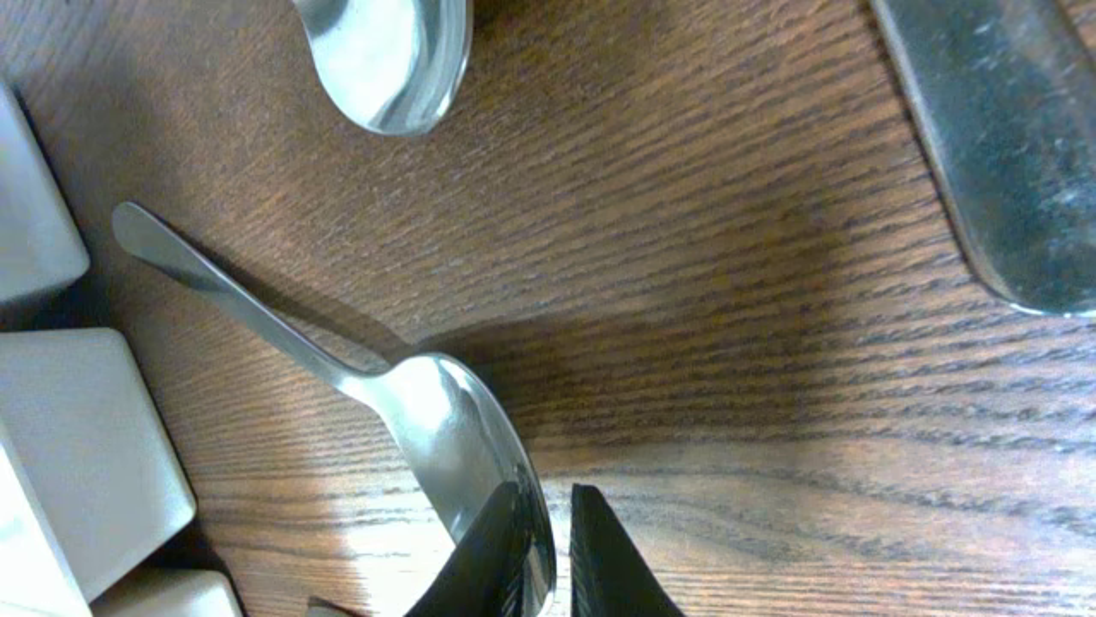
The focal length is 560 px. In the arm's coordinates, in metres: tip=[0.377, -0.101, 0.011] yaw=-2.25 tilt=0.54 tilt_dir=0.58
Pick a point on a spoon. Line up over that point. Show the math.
Spoon: pixel (435, 405)
Where the gripper would land: (595, 453)
Gap right in the image ≈ -0.040 m
Gap up in the image ≈ 0.003 m
Image right, in the arm's axes = (cos(yaw), sin(yaw)) = (cos(-2.25), sin(-2.25)) = (-0.628, -0.778)
Image up, in the arm's axes = (-sin(yaw), cos(yaw)) = (0.778, -0.628)
Move = gap right × image right + gap up × image up = -0.040 × (-0.628, -0.778) + 0.003 × (0.778, -0.628) = (0.027, 0.029) m
New position = tip + move = (0.377, -0.101) + (0.027, 0.029) = (0.404, -0.072) m
Length of the move = √(0.027² + 0.029²) = 0.040 m
Lined up before moving (within 0.02 m)? 0.040 ≥ 0.02, so no
